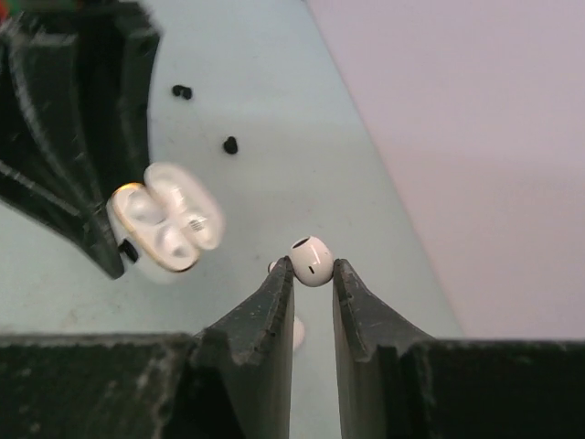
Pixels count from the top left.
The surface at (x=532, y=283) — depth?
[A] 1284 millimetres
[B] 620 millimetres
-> [B]
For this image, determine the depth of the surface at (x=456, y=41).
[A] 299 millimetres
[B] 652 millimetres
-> [B]
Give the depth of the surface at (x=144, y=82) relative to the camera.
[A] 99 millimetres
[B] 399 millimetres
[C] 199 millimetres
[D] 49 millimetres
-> [C]
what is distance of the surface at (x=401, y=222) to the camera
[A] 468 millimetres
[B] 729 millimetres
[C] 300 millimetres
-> [B]
